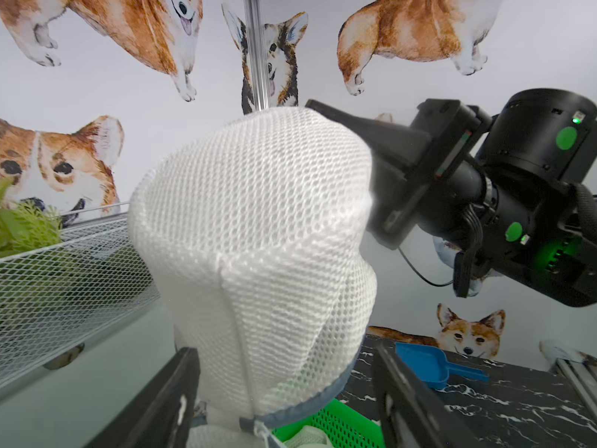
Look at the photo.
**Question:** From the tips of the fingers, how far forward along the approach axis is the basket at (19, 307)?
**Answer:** It's 0.104 meters.

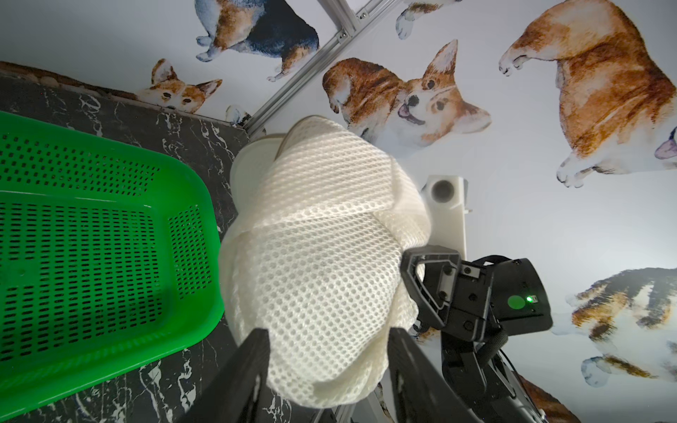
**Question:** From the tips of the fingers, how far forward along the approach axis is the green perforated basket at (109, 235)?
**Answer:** It's 0.234 meters.

